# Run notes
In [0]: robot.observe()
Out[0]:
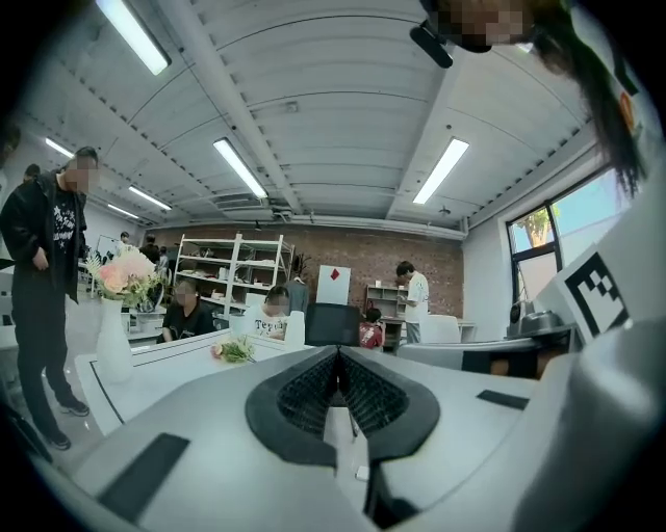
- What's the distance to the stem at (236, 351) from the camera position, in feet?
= 1.5
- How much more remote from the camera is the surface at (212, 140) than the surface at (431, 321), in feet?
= 0.8
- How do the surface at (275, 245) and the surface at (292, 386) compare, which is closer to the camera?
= surface at (292, 386)
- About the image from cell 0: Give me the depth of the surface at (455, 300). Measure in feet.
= 9.5
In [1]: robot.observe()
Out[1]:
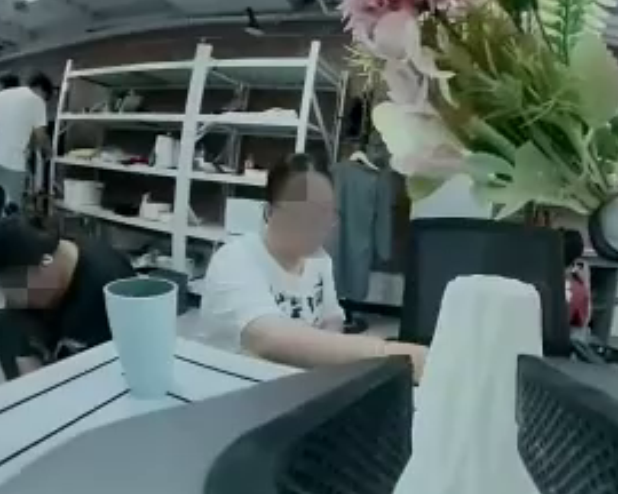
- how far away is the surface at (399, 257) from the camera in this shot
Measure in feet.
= 8.8
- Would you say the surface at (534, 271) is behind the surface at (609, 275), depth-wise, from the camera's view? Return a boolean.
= False
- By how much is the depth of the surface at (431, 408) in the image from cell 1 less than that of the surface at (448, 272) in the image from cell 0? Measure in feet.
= 9.4
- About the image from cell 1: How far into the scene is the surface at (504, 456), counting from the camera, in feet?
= 0.4
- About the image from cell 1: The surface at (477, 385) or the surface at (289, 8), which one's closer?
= surface at (477, 385)
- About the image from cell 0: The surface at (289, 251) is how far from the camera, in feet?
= 10.5
